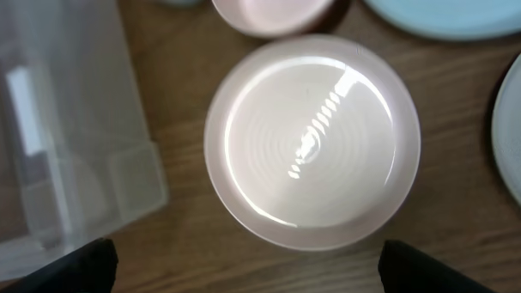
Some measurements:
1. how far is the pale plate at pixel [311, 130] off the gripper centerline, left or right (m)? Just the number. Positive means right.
0.062
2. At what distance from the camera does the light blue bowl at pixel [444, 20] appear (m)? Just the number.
0.220
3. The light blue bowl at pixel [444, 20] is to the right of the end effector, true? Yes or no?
yes
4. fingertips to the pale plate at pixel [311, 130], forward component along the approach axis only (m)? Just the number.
0.173
